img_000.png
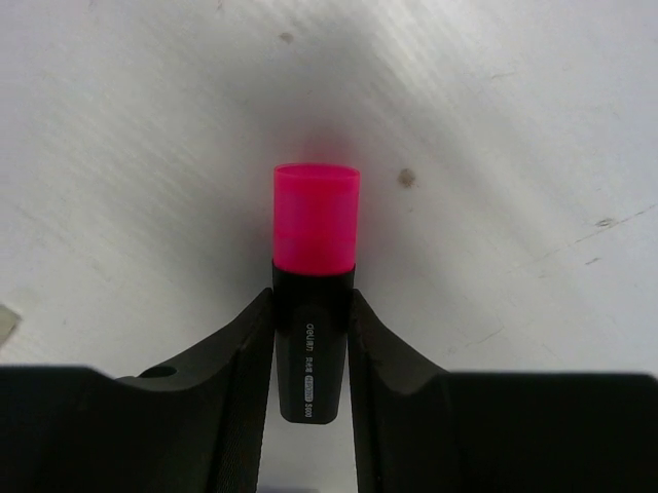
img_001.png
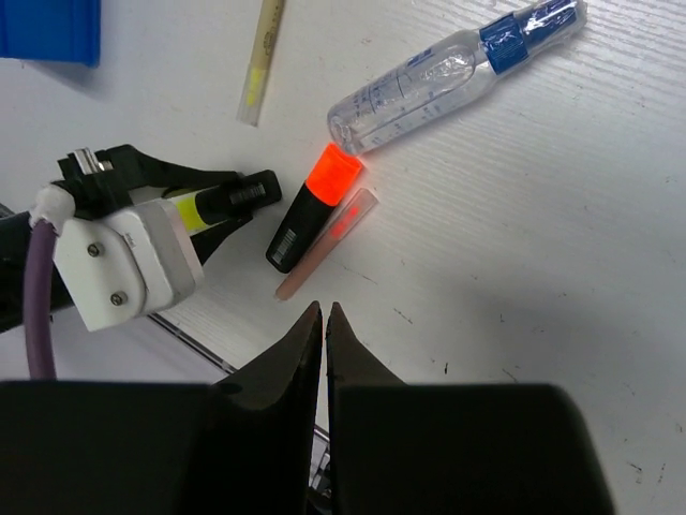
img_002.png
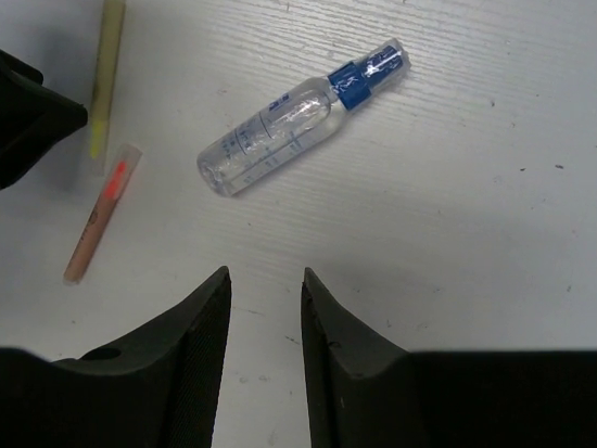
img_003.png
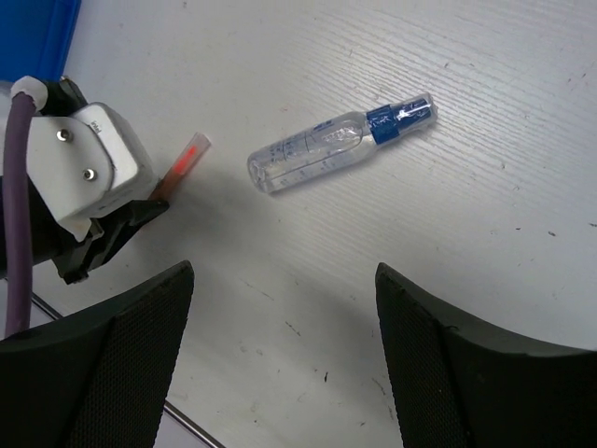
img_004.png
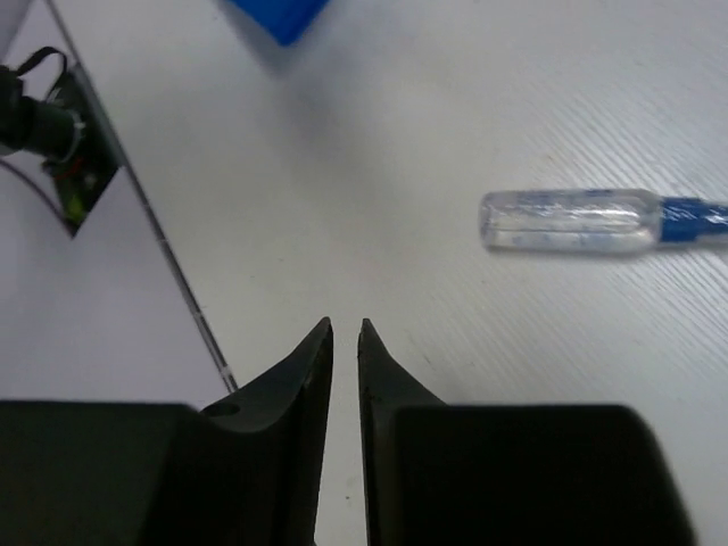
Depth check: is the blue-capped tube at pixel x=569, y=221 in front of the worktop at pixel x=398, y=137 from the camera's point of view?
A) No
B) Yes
B)
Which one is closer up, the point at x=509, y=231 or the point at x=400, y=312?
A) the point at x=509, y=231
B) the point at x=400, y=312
A)
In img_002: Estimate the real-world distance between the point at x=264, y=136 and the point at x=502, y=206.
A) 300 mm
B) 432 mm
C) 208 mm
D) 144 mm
D)
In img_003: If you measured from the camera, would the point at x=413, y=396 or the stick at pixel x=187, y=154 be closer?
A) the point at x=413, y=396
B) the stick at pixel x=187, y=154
A)
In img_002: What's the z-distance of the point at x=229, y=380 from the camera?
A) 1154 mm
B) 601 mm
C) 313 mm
C)
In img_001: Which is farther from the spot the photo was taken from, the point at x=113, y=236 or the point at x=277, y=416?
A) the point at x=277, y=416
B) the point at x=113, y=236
B)
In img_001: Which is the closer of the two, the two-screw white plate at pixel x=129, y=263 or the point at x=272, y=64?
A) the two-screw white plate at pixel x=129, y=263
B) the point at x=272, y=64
A)
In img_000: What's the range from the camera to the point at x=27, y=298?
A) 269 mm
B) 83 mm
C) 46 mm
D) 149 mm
D)
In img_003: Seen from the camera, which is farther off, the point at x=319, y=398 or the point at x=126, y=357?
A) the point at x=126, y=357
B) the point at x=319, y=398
B)
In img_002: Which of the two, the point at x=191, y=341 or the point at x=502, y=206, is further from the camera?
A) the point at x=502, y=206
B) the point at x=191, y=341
A)
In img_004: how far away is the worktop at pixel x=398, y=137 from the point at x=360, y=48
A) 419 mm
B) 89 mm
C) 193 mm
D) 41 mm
B)
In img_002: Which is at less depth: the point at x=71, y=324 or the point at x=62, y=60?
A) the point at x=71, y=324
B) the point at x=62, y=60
B)
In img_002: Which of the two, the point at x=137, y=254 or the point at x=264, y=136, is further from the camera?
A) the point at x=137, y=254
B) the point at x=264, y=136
A)
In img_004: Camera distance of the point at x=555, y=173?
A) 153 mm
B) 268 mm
B)
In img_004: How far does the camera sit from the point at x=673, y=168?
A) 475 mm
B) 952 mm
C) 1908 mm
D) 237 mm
D)
